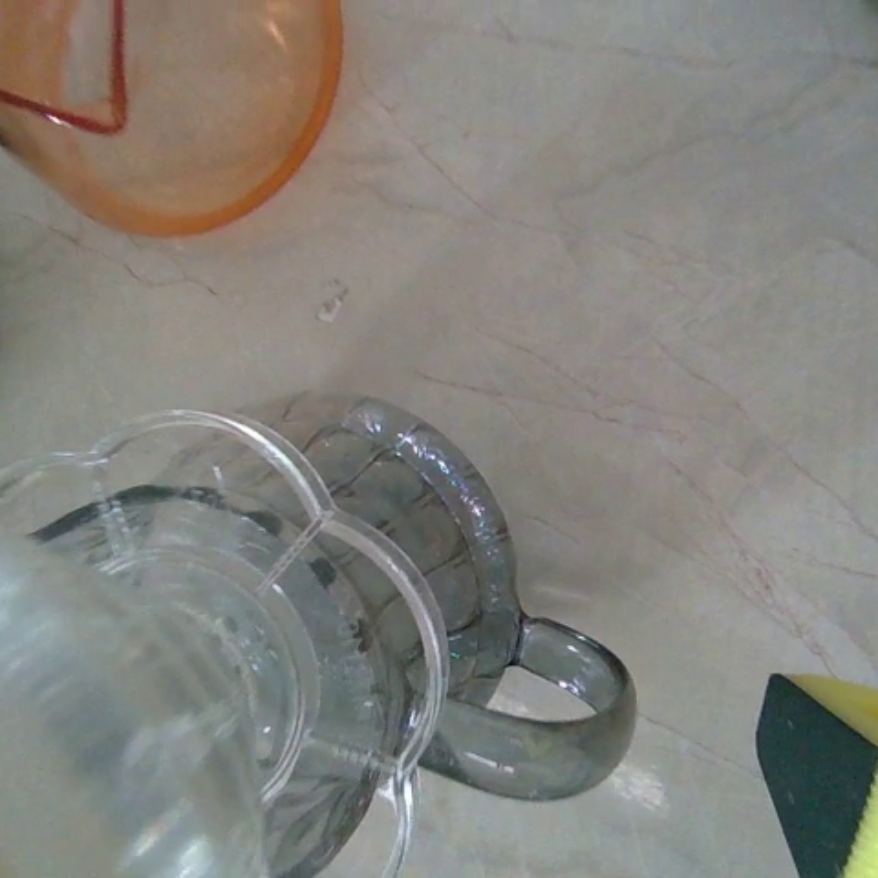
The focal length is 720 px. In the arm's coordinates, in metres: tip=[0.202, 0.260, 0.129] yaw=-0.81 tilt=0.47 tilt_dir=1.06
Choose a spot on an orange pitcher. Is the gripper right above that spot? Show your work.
Orange pitcher: at (167, 114)
Where the gripper would land: (506, 560)
Offset right in the image ≈ -0.103 m
Offset up in the image ≈ 0.135 m
Image right, in the arm's axes = (cos(yaw), sin(yaw)) = (cos(-0.81), sin(-0.81)) = (0.689, -0.724)
Image up, in the arm's axes = (-sin(yaw), cos(yaw)) = (0.724, 0.689)
Move = offset right × image right + offset up × image up = -0.103 × (0.689, -0.724) + 0.135 × (0.724, 0.689) = (0.027, 0.168) m
New position = tip + move = (0.202, 0.260) + (0.027, 0.168) = (0.229, 0.428) m
Distance to move = √(0.027² + 0.168²) = 0.170 m
Lined up (within 0.02 m)? 0.170 ≥ 0.02, so no
